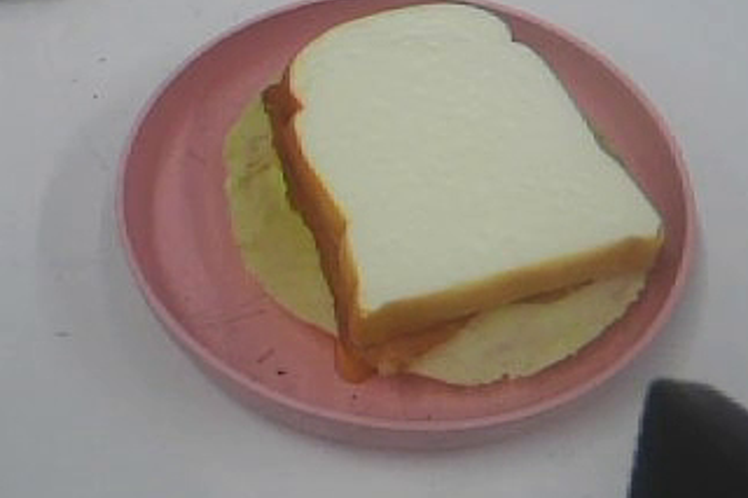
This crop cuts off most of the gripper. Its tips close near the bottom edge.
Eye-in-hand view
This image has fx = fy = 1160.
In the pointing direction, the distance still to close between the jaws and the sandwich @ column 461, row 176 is 272 mm.
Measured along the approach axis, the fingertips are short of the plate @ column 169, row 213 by 314 mm.
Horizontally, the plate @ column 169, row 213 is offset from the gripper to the left.
